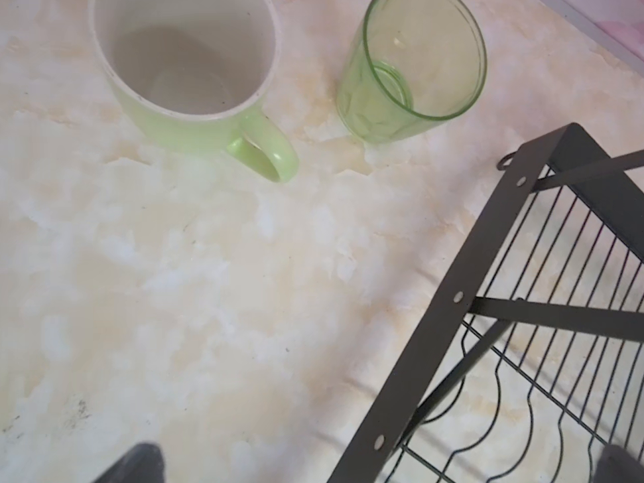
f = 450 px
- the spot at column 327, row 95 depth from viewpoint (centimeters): 33.4
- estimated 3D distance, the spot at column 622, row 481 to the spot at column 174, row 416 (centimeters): 26.3
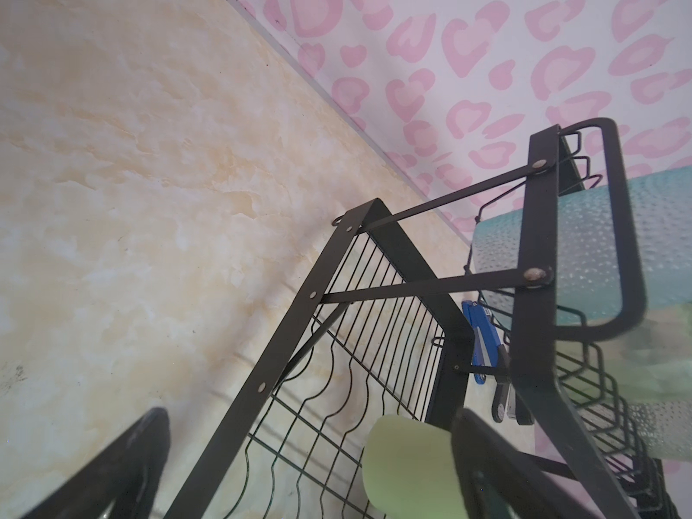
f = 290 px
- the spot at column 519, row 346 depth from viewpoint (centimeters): 14.9
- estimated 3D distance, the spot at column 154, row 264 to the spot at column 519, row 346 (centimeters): 27.6
